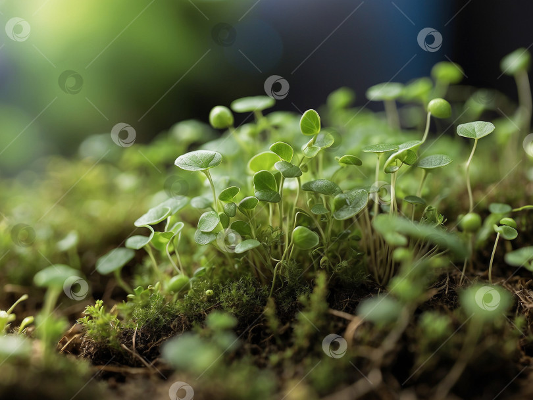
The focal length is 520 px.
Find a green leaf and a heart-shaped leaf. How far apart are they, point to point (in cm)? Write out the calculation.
Green leaf: pixel (421, 233), depth ~ 7.7 cm
Heart-shaped leaf: pixel (199, 160), depth ~ 9.3 cm
Gap in the image plane ~ 3.7 cm
Depth gap = 9.3 - 7.7 = 1.6 cm
Total distance = sqrt(gap in the image plane**2 + depth gap**2) = sqrt(3.7**2 + 1.6**2) = 4.0 cm
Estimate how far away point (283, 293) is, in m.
0.10
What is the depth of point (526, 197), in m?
0.12
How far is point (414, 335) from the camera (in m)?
0.08
